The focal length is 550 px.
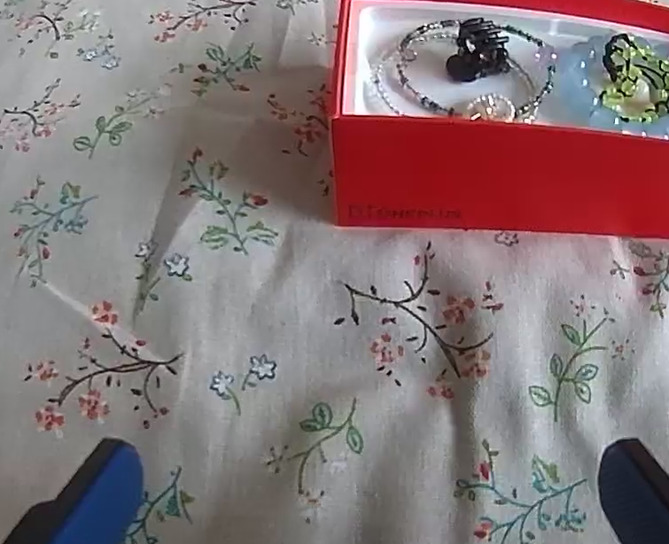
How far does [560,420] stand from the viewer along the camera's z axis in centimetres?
16.7

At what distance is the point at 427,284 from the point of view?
18.9 centimetres

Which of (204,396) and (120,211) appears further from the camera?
(120,211)

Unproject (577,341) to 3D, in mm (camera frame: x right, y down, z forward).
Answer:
(85, 24, 176)

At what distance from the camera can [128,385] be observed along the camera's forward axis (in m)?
0.173

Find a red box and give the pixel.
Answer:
(532, 177)

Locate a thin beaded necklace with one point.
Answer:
(403, 75)

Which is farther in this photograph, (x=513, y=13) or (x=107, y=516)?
(x=513, y=13)

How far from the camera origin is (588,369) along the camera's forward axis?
17.3cm

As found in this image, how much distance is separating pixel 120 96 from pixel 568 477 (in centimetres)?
24.9

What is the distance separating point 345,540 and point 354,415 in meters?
0.040

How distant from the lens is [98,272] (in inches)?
7.66

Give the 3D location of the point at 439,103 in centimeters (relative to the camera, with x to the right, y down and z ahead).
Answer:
(3.8, -6.1, 18.8)

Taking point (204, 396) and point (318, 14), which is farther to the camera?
point (318, 14)

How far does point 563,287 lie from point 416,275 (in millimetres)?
54

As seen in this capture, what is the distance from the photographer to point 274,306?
0.186m

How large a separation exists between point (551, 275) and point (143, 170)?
167 millimetres

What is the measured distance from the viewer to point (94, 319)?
0.185m

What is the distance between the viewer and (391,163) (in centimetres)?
17.3

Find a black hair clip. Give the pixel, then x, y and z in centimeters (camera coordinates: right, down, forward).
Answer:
(474, 49), at (5.2, -8.4, 18.8)
